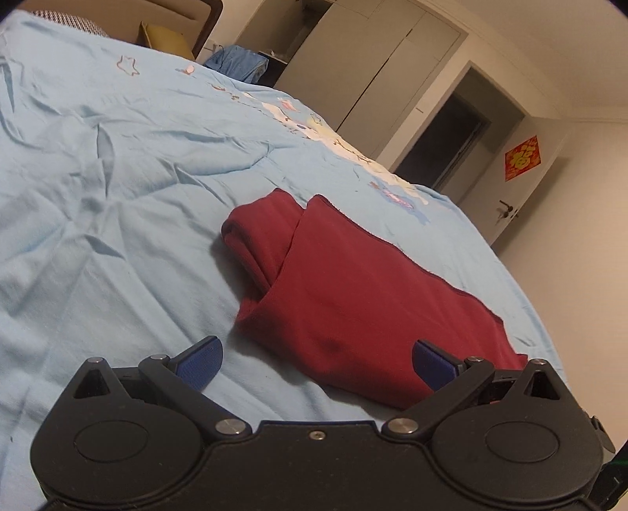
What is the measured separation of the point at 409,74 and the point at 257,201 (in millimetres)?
2886

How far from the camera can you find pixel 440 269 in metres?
0.518

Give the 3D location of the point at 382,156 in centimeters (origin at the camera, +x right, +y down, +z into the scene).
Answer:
(62.3, -113.5, 269.1)

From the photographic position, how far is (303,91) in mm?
2511

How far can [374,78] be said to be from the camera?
2351mm

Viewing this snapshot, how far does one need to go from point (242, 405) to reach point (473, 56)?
331.6 centimetres

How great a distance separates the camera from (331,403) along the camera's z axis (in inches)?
6.17

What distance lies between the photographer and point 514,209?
191.1cm

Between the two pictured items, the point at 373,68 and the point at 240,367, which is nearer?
the point at 240,367

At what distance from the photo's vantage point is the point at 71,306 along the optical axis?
100 millimetres

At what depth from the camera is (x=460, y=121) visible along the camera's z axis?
3508 millimetres

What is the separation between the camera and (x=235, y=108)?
0.673 m

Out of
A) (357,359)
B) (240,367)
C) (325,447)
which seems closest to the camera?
(325,447)

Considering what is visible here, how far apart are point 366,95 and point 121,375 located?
2976 mm

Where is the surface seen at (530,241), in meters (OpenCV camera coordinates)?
(1.785, -0.260, 2.001)

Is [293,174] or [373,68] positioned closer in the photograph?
[293,174]

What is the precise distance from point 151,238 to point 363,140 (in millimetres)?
2842
